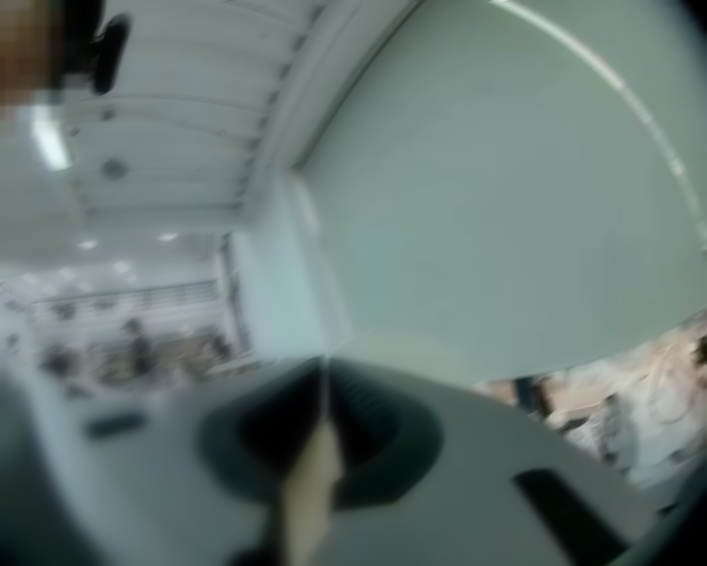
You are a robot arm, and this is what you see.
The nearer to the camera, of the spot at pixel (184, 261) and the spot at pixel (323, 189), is the spot at pixel (323, 189).
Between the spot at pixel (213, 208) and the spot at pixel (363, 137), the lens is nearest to the spot at pixel (363, 137).
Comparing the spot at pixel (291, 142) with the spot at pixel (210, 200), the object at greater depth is the spot at pixel (210, 200).
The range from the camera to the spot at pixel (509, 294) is 0.7 m.
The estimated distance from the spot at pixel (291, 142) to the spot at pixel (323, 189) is 0.5 m.
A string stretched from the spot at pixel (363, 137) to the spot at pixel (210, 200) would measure 1.9 m.
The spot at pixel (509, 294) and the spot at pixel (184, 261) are 7.1 m apart.
